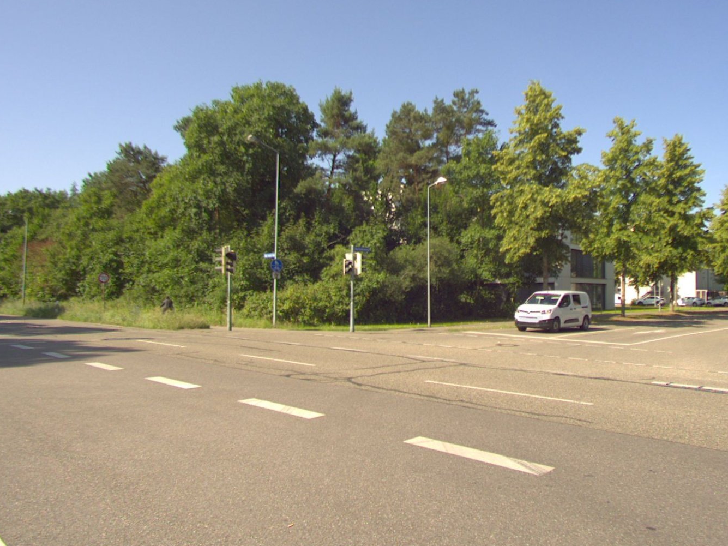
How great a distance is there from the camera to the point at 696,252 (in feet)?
142

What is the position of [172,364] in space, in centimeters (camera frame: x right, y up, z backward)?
(-394, -184, -1158)

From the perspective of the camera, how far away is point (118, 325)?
1082 inches

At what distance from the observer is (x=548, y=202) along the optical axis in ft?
88.5

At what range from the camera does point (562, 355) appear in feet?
47.6

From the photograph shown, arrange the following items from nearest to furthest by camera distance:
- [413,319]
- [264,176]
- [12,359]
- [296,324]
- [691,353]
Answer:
[12,359] → [691,353] → [296,324] → [413,319] → [264,176]

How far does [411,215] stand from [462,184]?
10132 millimetres

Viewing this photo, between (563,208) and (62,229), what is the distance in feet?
168

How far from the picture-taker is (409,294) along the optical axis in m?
30.9

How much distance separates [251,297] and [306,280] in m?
3.13

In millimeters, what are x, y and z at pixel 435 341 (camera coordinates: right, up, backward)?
(2609, -2374, -19328)

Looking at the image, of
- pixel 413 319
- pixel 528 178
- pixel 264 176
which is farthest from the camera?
pixel 264 176

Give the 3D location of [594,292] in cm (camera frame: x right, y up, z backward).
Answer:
(2363, -196, -5409)

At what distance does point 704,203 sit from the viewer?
142 feet

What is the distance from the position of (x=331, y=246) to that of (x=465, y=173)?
954 cm

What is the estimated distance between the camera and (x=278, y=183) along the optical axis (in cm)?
3873

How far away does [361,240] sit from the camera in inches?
1351

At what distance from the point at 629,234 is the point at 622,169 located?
5.15m

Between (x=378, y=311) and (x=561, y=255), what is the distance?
10937 millimetres

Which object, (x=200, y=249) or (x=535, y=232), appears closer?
(x=535, y=232)

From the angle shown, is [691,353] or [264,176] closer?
[691,353]

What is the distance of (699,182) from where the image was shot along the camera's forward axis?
140 ft

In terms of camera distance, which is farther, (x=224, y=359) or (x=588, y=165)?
(x=588, y=165)
